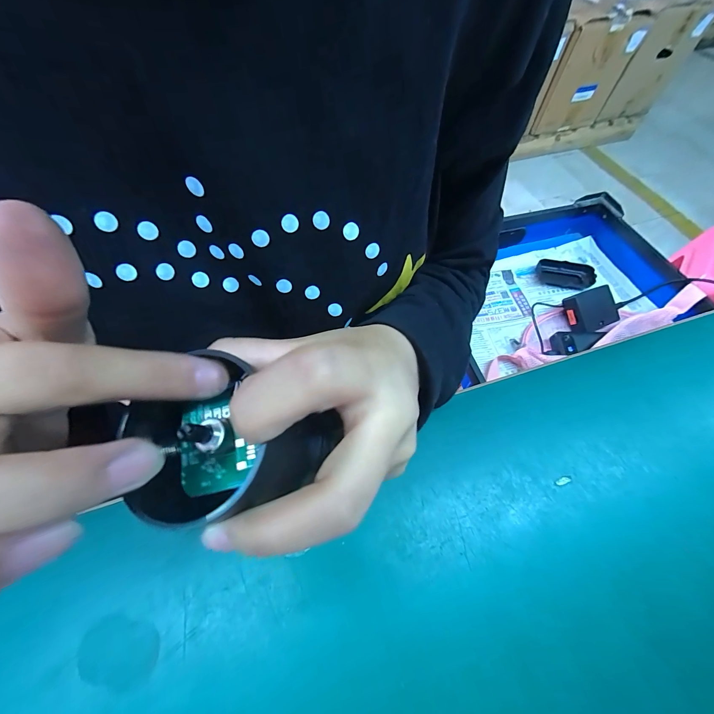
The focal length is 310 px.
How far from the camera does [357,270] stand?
17.6cm

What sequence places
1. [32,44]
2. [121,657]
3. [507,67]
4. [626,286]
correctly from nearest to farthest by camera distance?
[32,44], [507,67], [121,657], [626,286]

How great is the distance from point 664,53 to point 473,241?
209.0cm

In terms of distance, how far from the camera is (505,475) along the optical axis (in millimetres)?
221

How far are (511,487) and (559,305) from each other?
0.516m

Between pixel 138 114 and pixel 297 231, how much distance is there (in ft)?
0.249

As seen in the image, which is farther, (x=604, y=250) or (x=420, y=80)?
(x=604, y=250)

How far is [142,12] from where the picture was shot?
109mm

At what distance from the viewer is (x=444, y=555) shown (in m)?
0.197

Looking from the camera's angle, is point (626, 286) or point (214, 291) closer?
point (214, 291)

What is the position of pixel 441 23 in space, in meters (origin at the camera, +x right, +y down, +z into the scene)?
(0.032, -0.129, 0.121)

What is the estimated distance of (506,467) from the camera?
224 millimetres

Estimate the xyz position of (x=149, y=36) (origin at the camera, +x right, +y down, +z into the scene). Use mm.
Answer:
(-76, -118, 113)

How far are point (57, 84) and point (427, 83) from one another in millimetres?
146

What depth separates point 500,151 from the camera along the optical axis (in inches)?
7.22

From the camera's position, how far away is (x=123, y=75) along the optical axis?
0.394ft

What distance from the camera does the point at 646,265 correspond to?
0.594 meters

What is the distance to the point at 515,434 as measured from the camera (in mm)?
241

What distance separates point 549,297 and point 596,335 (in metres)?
0.119

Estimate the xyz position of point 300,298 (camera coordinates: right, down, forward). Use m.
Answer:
(-0.033, -0.034, 0.180)

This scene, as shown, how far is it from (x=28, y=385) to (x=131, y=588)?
0.175m

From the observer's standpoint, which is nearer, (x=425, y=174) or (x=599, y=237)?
(x=425, y=174)

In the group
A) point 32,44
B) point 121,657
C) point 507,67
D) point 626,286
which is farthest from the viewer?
point 626,286
